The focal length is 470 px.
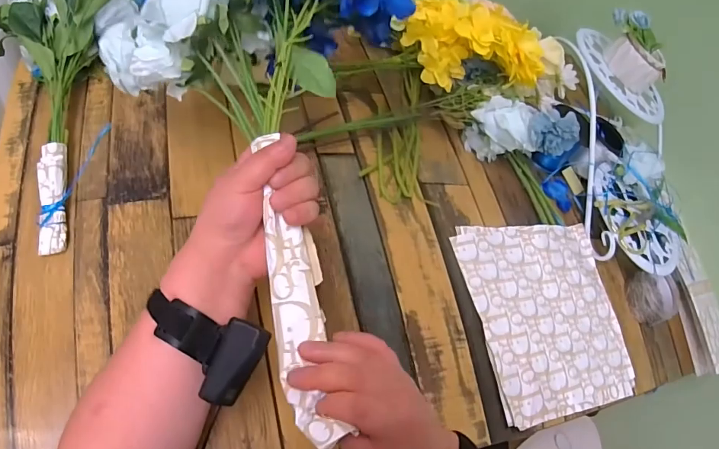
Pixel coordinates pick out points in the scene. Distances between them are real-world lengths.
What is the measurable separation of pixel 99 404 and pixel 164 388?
0.184 feet

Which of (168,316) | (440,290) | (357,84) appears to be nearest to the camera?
(168,316)

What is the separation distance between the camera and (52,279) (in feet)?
1.451

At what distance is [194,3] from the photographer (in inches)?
14.89

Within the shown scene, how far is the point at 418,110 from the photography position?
71.2 centimetres

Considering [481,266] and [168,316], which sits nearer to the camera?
[168,316]

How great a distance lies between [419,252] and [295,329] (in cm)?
28.5

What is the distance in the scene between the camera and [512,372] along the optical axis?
1.819 ft

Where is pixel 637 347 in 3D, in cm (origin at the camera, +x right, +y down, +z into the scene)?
(46.5, 17.0, 65.9)

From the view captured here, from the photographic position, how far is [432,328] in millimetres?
550

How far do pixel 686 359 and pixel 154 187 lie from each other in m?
0.928

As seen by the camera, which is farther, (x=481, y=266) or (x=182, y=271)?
(x=481, y=266)

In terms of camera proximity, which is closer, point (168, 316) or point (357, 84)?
point (168, 316)

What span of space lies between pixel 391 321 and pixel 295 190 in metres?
0.228

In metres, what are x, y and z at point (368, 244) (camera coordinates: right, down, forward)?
(0.011, 0.025, 0.584)

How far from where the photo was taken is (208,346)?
346 millimetres

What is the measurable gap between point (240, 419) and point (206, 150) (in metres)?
0.351

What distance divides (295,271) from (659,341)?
68.7 centimetres

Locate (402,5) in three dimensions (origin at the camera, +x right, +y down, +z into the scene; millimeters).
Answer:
(47, -214, 419)

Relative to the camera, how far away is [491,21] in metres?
0.594

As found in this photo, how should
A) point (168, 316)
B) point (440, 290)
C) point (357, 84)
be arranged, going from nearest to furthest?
1. point (168, 316)
2. point (440, 290)
3. point (357, 84)

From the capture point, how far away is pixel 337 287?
53.7 cm

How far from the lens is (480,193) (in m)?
0.699
